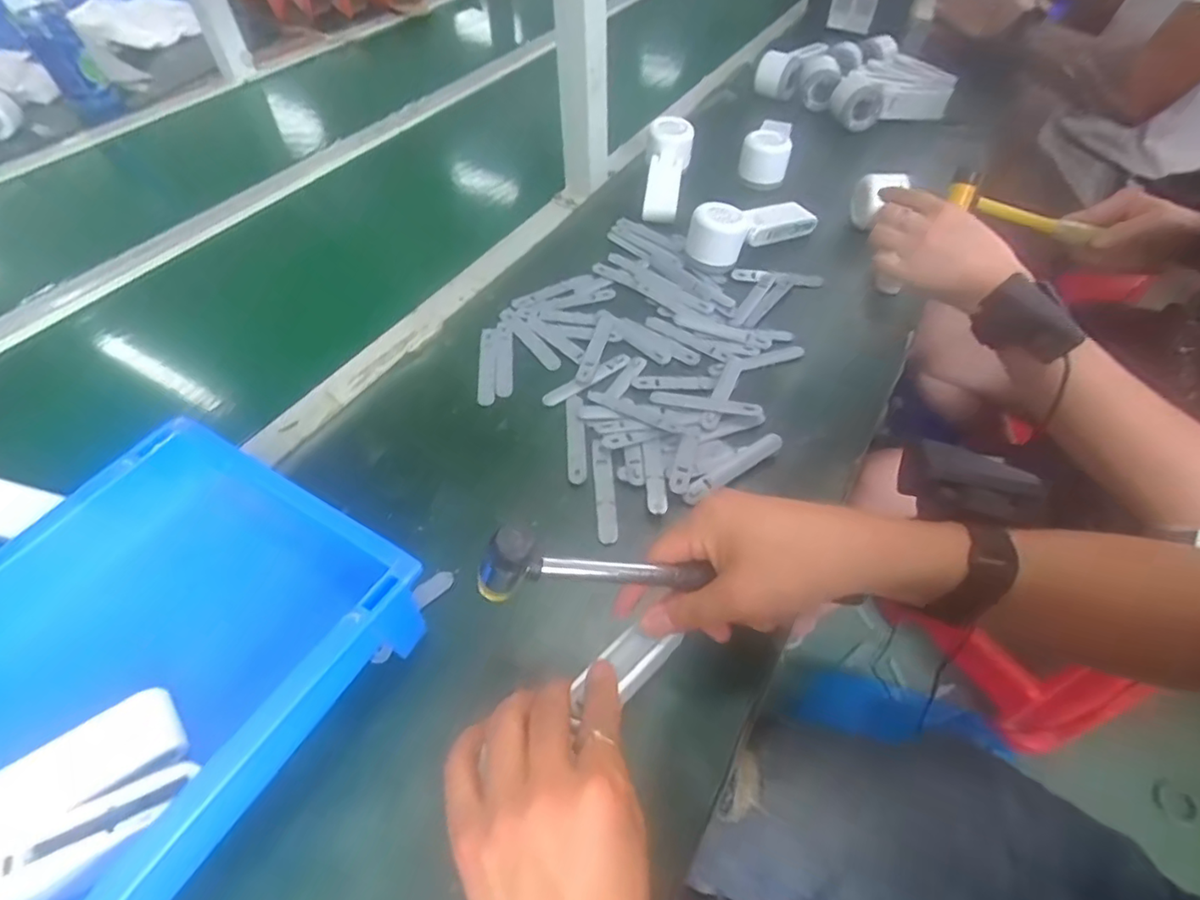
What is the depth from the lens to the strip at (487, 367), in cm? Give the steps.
Opposite edges: (487, 328), (486, 406)
Physical span across the line of sight ~ 7.3 cm
Span in pixels = sqrt((487 - 486)**2 + (406 - 328)**2) = 78 px
Focal length ~ 590 px
Distance from the camera = focal length * physical span / span in pixels = 590 * 7.3 / 78 = 55.2 cm
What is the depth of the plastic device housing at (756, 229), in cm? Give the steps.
Opposite edges: (687, 230), (813, 230)
Physical span across the line of sight ~ 13.7 cm
Span in pixels = 813 - 687 = 126 px
Distance from the camera = focal length * physical span / span in pixels = 590 * 13.7 / 126 = 64.2 cm
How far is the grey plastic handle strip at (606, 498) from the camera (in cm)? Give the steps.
Opposite edges: (599, 440), (608, 545)
Physical span across the line of sight ~ 8.2 cm
Span in pixels = sqrt((608 - 599)**2 + (545 - 440)**2) = 105 px
Distance from the camera = focal length * physical span / span in pixels = 590 * 8.2 / 105 = 46.1 cm
